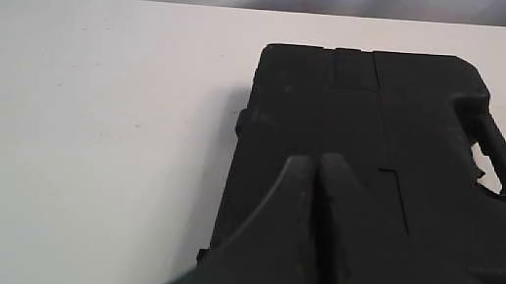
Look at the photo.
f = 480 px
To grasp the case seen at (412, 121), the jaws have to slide right.
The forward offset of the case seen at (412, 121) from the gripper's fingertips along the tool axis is 217 millimetres.
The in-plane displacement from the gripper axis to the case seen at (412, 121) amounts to 71 millimetres to the right and 80 millimetres down.
